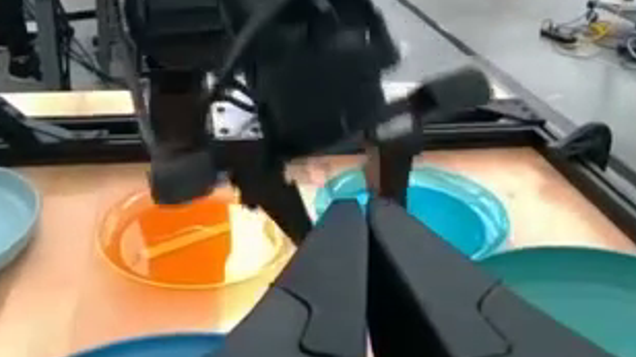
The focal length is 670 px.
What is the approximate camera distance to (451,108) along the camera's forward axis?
1.181 feet

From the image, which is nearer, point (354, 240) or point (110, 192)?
point (354, 240)

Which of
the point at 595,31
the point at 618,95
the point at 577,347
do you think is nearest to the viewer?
the point at 577,347

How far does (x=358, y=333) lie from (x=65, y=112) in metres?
0.680

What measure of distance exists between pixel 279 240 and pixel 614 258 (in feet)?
0.769

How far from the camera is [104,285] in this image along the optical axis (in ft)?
1.488

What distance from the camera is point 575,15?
13.501 feet

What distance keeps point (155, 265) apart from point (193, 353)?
106mm

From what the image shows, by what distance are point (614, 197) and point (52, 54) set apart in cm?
162.0

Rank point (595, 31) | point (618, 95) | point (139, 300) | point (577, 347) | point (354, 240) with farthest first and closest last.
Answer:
point (595, 31) > point (618, 95) > point (139, 300) > point (354, 240) > point (577, 347)

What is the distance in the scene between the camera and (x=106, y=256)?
479 millimetres

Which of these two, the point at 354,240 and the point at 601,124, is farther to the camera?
the point at 601,124

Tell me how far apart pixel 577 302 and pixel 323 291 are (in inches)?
16.44

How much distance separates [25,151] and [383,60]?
15.87 inches

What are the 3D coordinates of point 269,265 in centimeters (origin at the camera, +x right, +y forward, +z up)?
(-3.5, 48.4, -6.1)

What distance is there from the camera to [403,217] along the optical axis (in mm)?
97

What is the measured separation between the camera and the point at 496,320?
6.8 centimetres

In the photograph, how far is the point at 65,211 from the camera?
532 mm

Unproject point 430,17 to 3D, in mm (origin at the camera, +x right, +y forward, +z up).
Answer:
(671, 3968, 968)

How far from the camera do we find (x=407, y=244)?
0.284ft

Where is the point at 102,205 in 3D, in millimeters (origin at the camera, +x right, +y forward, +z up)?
(-177, 541, -22)

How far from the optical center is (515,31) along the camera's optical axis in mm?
3852

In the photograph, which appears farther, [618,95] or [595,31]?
[595,31]
